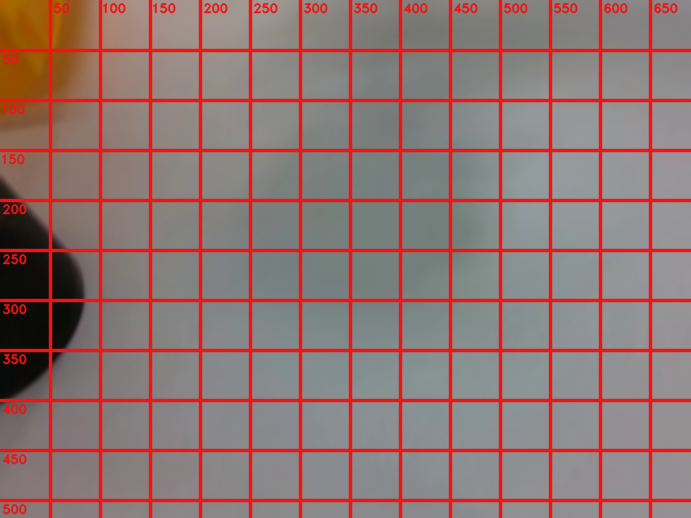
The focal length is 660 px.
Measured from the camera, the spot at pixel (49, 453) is 23.4cm away.
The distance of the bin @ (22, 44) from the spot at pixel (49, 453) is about 17.0cm.
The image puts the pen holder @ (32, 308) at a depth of 23.9cm.
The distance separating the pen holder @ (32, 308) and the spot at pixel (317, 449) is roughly 11.4cm.
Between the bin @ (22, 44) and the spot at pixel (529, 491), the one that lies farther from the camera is the bin @ (22, 44).
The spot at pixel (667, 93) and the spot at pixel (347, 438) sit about 19.8cm from each other.
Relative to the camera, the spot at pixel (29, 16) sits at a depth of 28.9cm.
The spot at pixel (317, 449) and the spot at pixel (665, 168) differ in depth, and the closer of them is the spot at pixel (317, 449).
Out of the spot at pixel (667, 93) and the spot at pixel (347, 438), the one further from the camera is the spot at pixel (667, 93).
